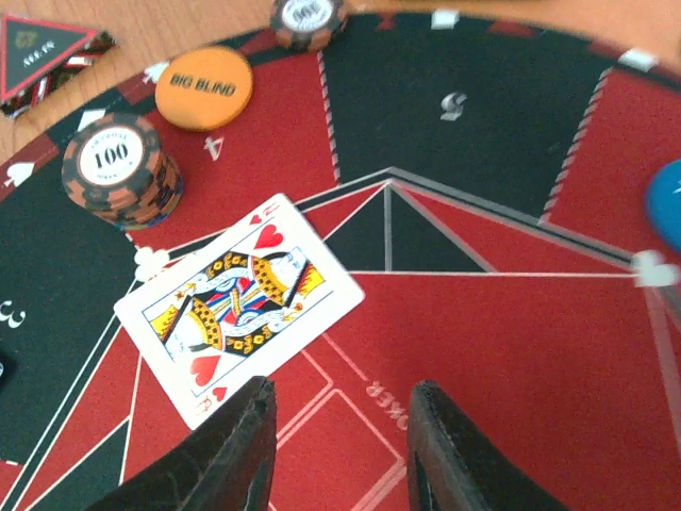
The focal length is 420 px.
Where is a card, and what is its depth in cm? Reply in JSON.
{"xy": [223, 318], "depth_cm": 17.0}
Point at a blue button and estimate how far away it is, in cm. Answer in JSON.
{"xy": [663, 201], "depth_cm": 17.1}
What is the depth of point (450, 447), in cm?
6.7
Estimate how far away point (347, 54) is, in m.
0.210
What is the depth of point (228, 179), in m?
0.192
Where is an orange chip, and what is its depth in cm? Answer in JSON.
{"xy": [204, 89], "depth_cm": 20.5}
